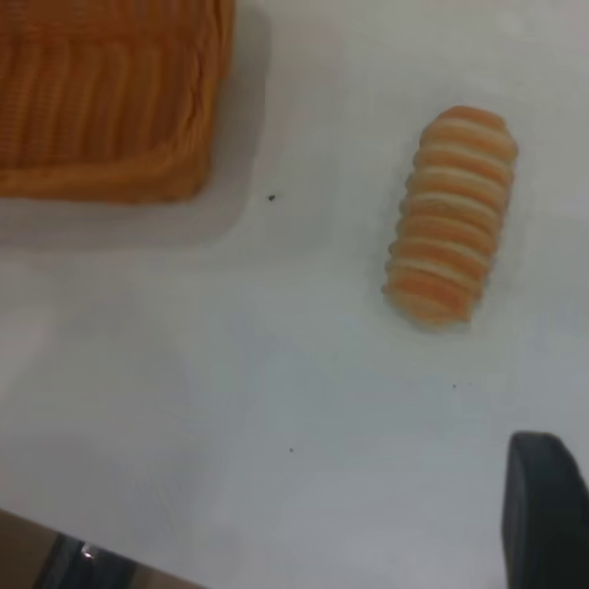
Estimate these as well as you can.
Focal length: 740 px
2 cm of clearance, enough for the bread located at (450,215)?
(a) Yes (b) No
(b) No
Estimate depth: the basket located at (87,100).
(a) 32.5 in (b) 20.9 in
(b) 20.9 in
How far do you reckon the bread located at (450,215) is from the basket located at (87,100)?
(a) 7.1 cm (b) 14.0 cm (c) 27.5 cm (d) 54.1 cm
(c) 27.5 cm
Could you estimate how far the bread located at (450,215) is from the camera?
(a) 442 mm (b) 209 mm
(a) 442 mm
